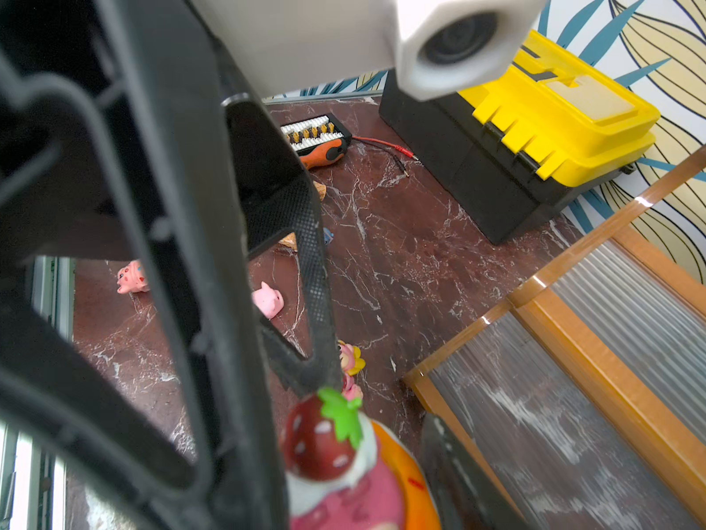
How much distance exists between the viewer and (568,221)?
0.528m

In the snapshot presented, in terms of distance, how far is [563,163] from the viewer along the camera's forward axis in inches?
13.03

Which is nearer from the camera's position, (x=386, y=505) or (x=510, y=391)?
(x=386, y=505)

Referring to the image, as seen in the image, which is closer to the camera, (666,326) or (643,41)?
(666,326)

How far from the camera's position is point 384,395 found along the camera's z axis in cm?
31.1

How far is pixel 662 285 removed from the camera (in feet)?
0.818

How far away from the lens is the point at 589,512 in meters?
0.299

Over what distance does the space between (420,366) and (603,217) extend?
0.434 metres

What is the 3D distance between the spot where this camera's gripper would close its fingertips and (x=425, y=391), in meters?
0.227

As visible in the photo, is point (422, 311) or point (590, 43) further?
point (590, 43)

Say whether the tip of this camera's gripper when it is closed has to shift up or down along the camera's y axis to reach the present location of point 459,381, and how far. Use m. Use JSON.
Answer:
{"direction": "down", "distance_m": 0.069}

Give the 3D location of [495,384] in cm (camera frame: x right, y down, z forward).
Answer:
(15.7, 12.3, 34.4)

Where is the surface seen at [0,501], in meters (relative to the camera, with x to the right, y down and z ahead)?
(-0.264, 0.165, 0.206)

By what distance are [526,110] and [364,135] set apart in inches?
10.42

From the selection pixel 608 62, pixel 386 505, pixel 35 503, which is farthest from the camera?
pixel 608 62

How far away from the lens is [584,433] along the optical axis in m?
0.337

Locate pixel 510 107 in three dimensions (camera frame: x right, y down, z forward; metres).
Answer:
(0.184, -0.173, 0.361)

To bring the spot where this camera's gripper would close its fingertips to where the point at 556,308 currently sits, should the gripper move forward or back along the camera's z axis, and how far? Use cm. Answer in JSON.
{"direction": "forward", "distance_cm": 11.2}

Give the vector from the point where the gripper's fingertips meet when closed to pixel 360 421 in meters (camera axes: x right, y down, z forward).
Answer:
(0.008, -0.017, -0.029)

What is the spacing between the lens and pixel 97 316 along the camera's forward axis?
0.286 metres

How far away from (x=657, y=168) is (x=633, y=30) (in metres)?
0.177

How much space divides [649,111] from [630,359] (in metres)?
0.322

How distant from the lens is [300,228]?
115mm

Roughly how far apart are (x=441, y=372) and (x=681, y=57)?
1.553ft

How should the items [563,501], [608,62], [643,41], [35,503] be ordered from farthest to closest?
1. [608,62]
2. [643,41]
3. [563,501]
4. [35,503]

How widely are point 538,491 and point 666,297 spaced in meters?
0.196

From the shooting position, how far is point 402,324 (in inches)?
14.14
